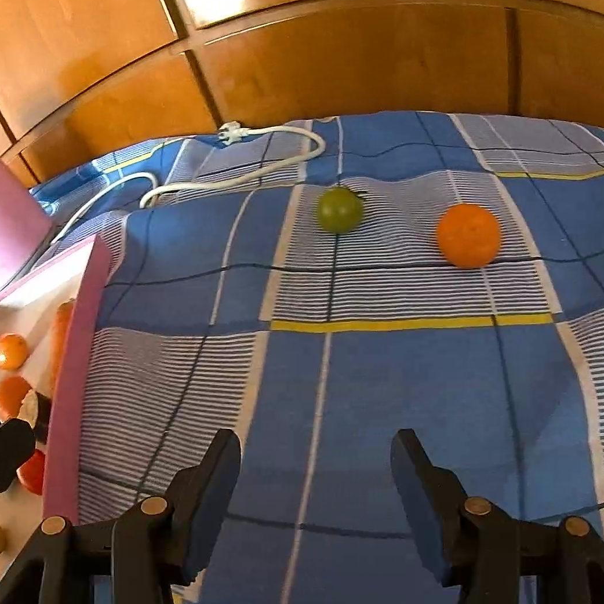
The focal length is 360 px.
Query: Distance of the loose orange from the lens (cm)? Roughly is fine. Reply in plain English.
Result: I'd estimate 18 cm.
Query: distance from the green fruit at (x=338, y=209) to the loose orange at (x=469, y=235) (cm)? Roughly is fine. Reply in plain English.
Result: The distance is about 9 cm.
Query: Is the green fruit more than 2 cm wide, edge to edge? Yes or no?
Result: yes
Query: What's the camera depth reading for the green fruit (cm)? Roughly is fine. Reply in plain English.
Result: Close to 23 cm.
